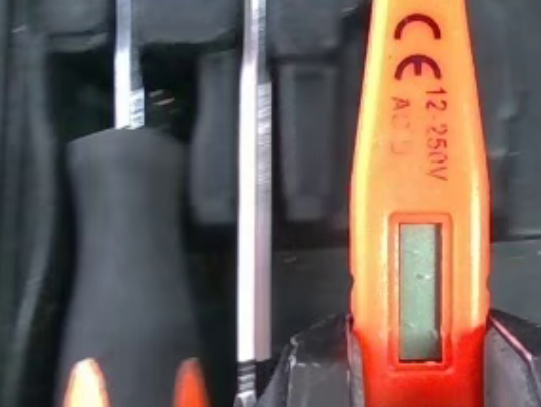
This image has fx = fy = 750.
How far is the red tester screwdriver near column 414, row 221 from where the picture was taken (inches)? Depth: 3.5 inches.
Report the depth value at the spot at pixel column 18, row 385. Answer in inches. Approximately 4.6 inches.
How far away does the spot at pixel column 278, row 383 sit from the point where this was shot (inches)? I'd say 3.1 inches.
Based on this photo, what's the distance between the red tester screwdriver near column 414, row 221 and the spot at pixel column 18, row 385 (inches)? Somewhere around 2.7 inches.
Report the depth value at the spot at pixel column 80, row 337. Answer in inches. I'd say 4.6 inches.
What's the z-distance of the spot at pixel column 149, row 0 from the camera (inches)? Roughly 5.4 inches from the viewpoint.
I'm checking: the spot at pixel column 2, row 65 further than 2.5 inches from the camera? yes
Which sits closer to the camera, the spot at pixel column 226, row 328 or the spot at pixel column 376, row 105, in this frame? The spot at pixel column 376, row 105 is the nearer one.
